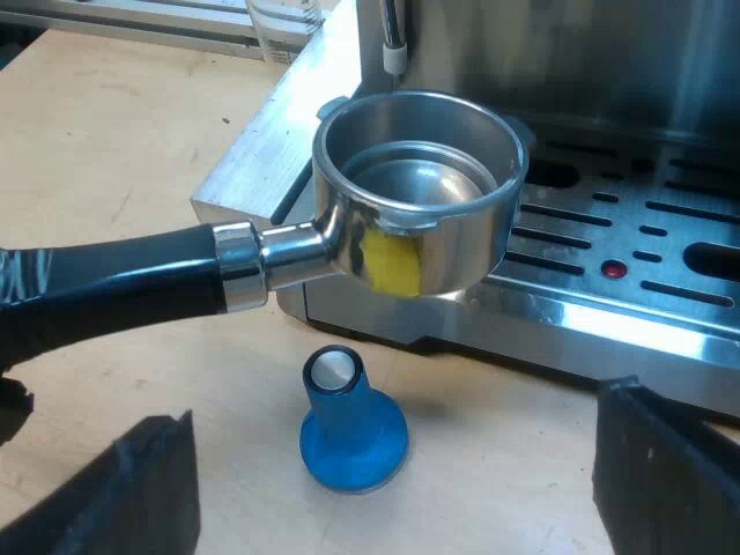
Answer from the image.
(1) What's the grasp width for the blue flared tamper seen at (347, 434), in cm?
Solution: about 4.7 cm
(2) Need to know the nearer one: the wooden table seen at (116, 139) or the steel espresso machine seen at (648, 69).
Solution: the steel espresso machine
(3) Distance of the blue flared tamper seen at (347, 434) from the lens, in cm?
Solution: about 30.1 cm
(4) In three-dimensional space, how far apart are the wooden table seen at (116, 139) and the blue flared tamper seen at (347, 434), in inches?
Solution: about 12.3 in
